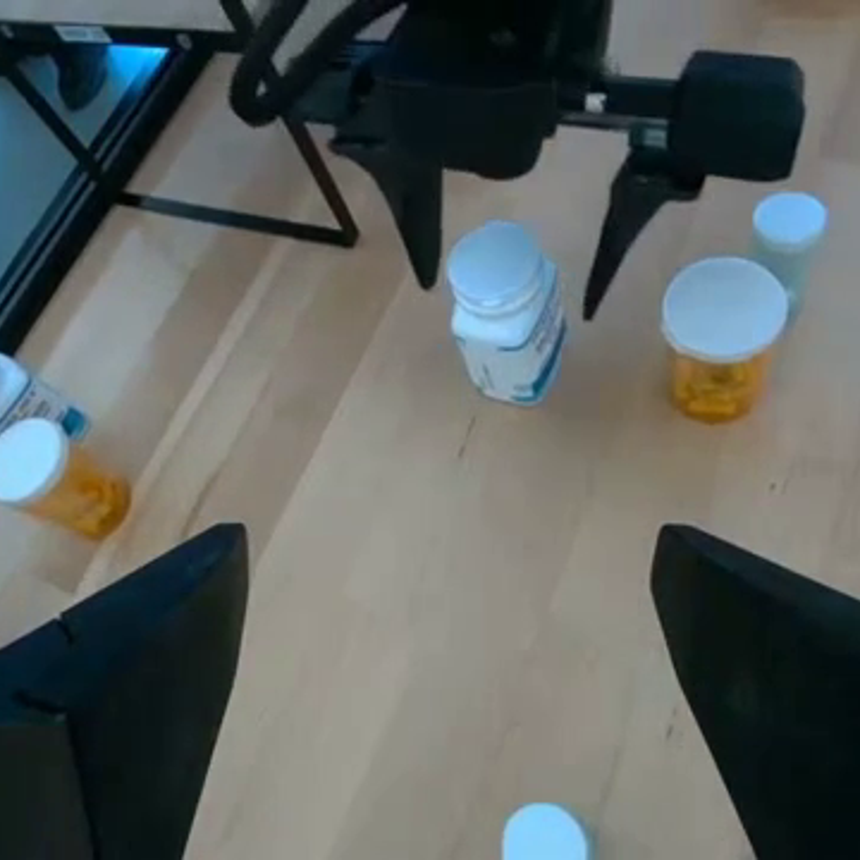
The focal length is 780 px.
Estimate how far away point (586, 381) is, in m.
0.378
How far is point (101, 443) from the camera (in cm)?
45.7
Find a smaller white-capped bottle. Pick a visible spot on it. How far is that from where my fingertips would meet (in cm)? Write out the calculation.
Where the fingertips would meet: at (448, 572), depth ≈ 11.0 cm
Smaller white-capped bottle: at (791, 213), depth ≈ 31.2 cm
Forward = object depth - fingertip depth = 31.2 - 11.0 = 20.2 cm
Right of the fingertips ≈ 15.9 cm
Down from the fingertips ≈ -11.0 cm
Distance = √(forward² + right² + down²) = √(20.2² + 15.9² + (-11.0)²) = 28.0 cm
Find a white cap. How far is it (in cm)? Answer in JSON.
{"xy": [729, 299], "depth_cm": 30.0}
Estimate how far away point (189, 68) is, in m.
0.579
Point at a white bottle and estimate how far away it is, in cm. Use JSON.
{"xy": [510, 318], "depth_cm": 32.7}
